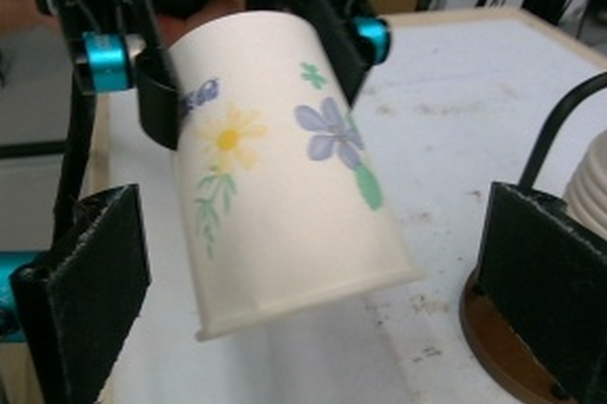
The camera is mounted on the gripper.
The paper cup near <297, 244>: how wide (centimeters)? 4.9 cm
What's the camera's distance to the paper cup near <297, 244> (centimeters)? 10.1 cm
